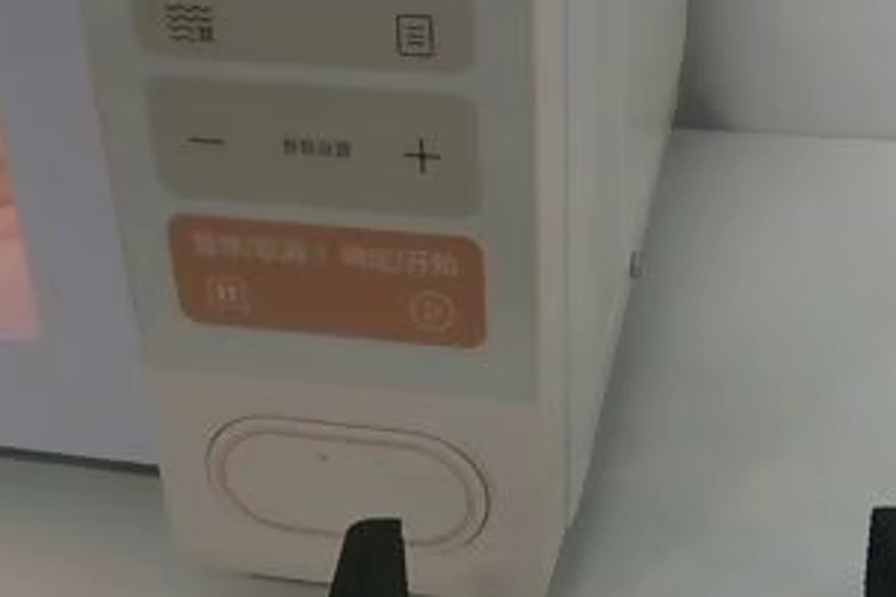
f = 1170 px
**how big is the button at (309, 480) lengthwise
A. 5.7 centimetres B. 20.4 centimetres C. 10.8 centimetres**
A

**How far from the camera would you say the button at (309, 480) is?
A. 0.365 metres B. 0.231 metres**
B

